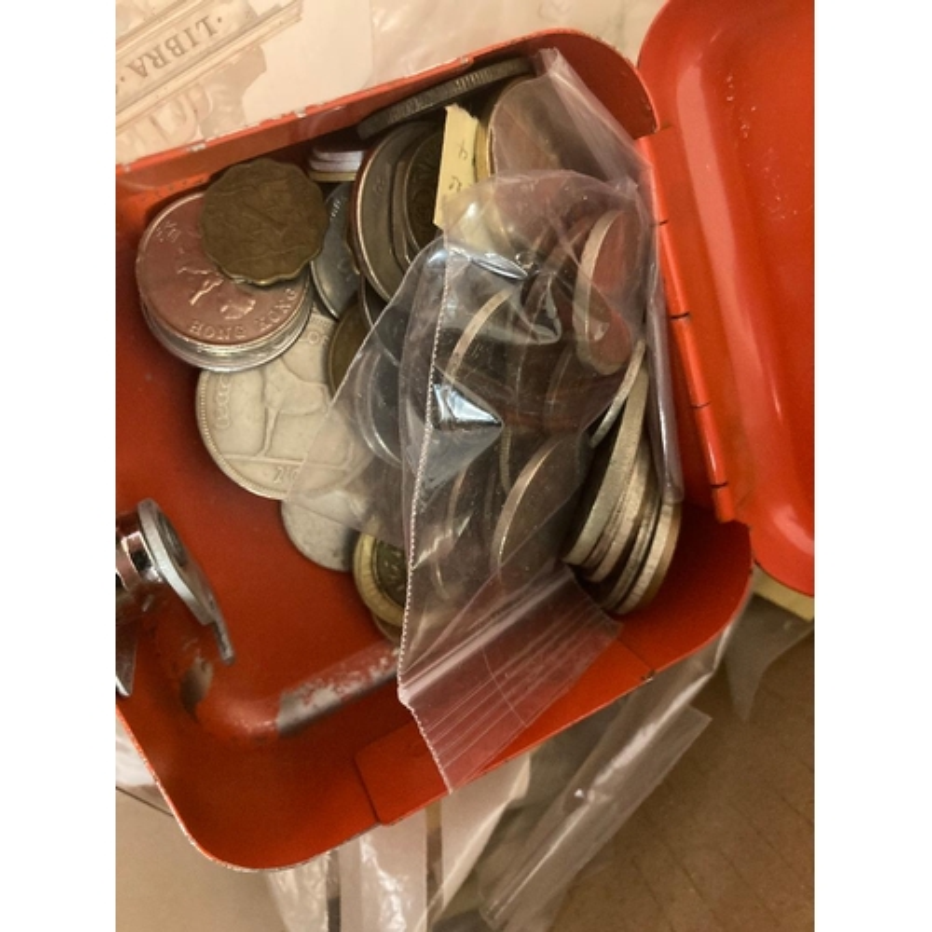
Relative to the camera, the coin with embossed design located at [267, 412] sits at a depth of 22.1 centimetres.
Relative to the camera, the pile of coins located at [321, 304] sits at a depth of 22.0 centimetres.
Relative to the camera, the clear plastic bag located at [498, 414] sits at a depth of 19.4 centimetres.
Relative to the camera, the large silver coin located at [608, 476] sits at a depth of 20.1 centimetres.
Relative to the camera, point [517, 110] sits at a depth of 20.0 centimetres.
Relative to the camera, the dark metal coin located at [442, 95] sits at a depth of 19.9 centimetres.
